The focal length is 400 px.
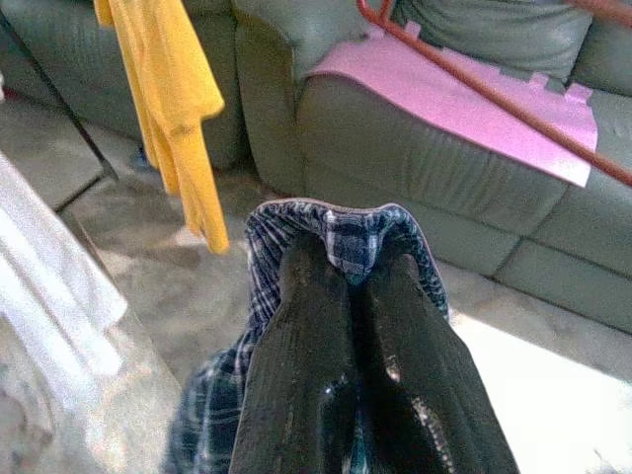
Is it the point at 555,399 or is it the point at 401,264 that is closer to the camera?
the point at 401,264

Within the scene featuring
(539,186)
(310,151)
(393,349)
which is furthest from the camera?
(310,151)

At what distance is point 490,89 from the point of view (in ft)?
2.837

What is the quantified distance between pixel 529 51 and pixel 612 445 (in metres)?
0.916

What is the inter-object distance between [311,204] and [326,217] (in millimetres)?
12

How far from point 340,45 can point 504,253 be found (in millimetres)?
578

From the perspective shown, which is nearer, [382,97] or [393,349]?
[393,349]

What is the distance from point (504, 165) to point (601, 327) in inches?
21.25

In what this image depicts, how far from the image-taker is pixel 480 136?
2.483 ft

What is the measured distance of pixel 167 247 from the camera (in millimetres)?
1011

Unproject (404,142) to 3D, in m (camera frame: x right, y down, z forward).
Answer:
(0.169, -0.184, 0.788)

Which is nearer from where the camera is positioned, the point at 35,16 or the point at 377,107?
the point at 377,107

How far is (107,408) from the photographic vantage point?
75.0 centimetres

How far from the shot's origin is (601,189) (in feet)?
2.372

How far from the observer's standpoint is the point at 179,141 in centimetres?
64.8

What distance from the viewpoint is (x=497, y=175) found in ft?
2.435

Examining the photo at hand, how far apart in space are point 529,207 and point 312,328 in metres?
0.804

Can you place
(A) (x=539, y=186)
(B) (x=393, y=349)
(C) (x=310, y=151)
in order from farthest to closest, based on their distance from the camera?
(C) (x=310, y=151)
(A) (x=539, y=186)
(B) (x=393, y=349)

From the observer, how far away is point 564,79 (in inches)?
40.21

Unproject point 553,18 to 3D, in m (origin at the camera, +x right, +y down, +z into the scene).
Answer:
(0.573, -0.532, 0.974)

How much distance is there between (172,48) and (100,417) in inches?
25.72

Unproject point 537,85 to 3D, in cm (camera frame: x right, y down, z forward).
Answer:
(53.4, -36.8, 97.1)

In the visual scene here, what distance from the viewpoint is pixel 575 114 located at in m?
0.879
